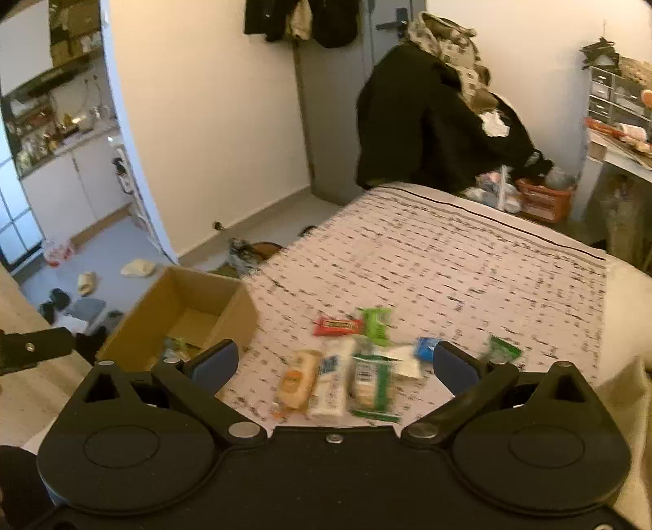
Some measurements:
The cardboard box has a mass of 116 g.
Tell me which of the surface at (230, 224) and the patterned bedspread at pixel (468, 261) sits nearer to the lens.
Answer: The patterned bedspread at pixel (468, 261)
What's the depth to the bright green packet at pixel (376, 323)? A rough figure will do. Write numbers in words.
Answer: Forty centimetres
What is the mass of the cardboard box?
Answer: 116 g
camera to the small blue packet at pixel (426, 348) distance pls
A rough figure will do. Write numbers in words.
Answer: Thirty-five centimetres
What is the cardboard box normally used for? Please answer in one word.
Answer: Storage
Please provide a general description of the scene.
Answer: The photo shows a room with several colourful packets and a cardboard box on a pale, patterned cover, with a black gripper in the foreground. Dark garments are piled near a door at the back, and a kitchen area with white cabinets is visible on the left.
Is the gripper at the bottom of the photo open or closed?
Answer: It is open.
